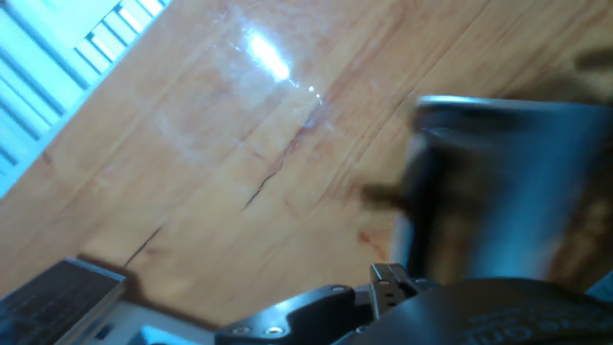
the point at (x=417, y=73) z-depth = 50.1 cm
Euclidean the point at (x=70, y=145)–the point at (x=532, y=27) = 55.6 cm
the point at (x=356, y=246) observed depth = 54.6 cm
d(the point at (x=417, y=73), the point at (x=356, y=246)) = 22.2 cm
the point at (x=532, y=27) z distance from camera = 48.7 cm
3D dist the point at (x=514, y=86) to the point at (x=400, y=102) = 13.0 cm
